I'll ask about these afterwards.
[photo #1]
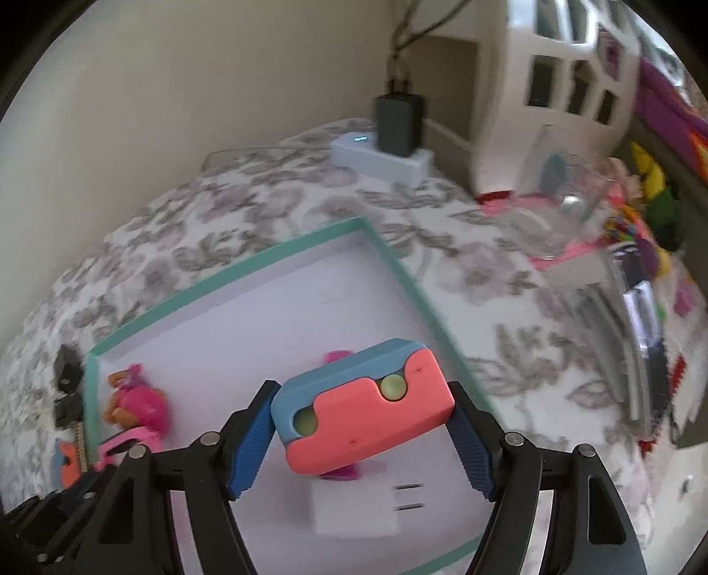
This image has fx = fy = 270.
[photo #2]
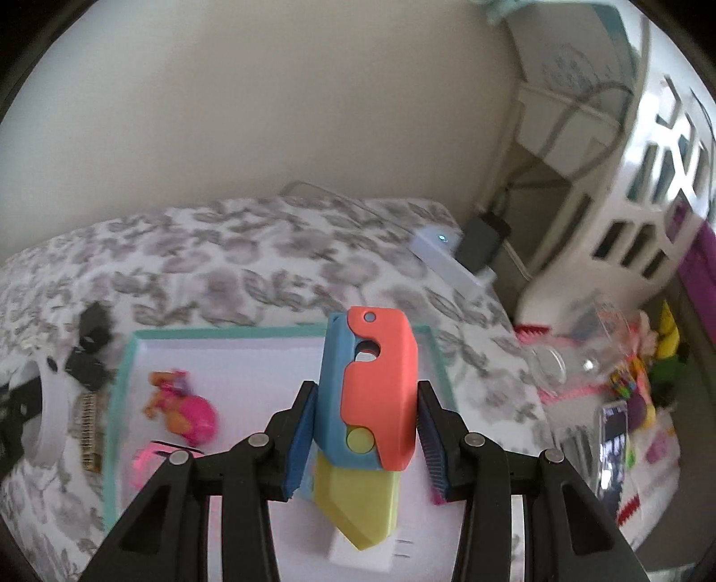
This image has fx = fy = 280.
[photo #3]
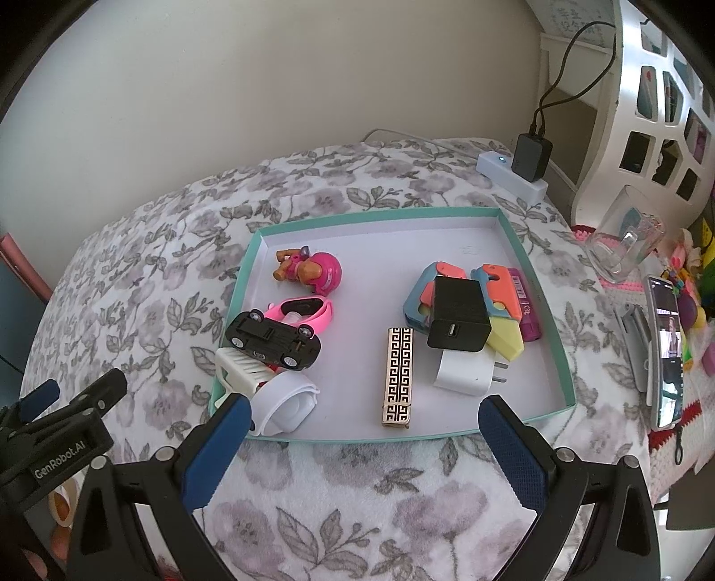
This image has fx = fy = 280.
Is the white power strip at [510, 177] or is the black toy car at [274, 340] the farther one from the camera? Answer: the white power strip
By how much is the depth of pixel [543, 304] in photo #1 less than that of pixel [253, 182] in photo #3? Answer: 24.7 centimeters
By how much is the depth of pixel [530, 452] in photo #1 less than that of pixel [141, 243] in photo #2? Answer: 25.5 centimeters
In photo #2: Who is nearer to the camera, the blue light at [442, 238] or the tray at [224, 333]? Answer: the tray
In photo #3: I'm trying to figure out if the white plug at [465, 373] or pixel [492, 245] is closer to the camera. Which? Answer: the white plug at [465, 373]
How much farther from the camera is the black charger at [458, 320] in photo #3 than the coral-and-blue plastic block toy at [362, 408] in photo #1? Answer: 8.0 centimeters
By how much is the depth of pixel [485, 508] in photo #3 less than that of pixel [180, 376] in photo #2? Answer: 3.2 centimeters
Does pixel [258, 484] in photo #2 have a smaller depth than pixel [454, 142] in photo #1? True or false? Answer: true
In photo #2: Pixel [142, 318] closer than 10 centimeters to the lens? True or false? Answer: false
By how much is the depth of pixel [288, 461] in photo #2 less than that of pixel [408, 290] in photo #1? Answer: 11.1 centimeters
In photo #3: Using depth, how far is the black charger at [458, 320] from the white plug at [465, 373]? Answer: around 4.3 centimeters
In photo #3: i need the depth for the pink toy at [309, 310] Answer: around 25.4 centimeters
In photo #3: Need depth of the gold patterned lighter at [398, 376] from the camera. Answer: around 20.8 centimeters
